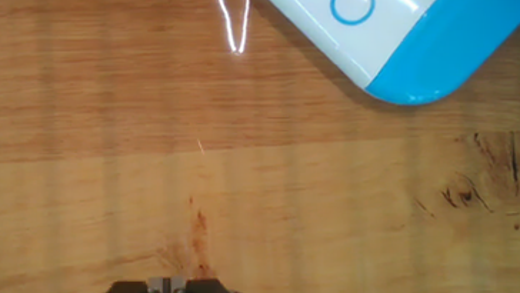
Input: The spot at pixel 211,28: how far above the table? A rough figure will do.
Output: Roughly 0 millimeters
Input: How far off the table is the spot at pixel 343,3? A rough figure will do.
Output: Roughly 29 millimeters
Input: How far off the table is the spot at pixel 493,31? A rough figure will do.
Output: Roughly 26 millimeters
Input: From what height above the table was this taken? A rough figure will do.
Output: Roughly 401 millimeters
